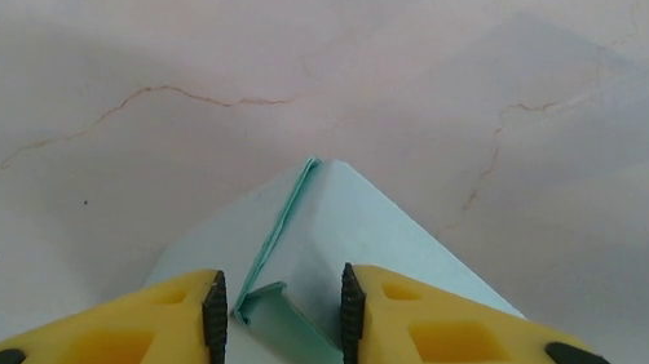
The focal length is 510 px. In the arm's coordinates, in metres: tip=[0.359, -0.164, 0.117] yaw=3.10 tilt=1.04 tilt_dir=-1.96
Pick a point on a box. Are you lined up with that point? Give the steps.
Box: pixel (378, 223)
Going straight down, the gripper lands at: (283, 295)
Gap right in the picture ≈ 0.023 m
Gap up in the picture ≈ 0.016 m
Picture right, in the arm's axes = (cos(yaw), sin(yaw)) = (cos(3.10), sin(3.10)) = (-0.999, 0.042)
Picture up, in the arm's axes = (-sin(yaw), cos(yaw)) = (-0.042, -0.999)
Move = gap right × picture right + gap up × picture up = 0.023 × (-0.999, 0.042) + 0.016 × (-0.042, -0.999) = (-0.024, -0.015) m
New position = tip + move = (0.359, -0.164) + (-0.024, -0.015) = (0.335, -0.179) m
Distance to move = √((-0.024)² + (-0.015)²) = 0.028 m
Lined up (within 0.02 m)? 0.028 ≥ 0.02, so no
